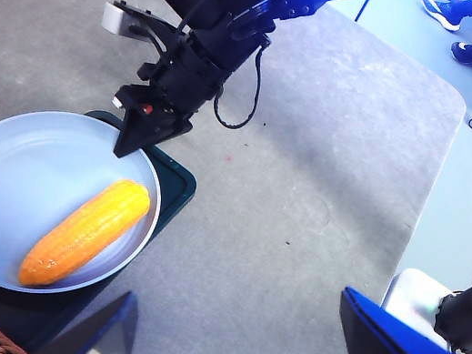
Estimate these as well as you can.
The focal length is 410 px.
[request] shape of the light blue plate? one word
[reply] round
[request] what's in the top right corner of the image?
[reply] It's a pair of blue shoes, partly in view.
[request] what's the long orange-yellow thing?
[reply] It looks like an ear of corn.
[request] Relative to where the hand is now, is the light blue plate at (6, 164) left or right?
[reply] Left
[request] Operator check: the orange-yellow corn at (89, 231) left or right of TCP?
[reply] Left
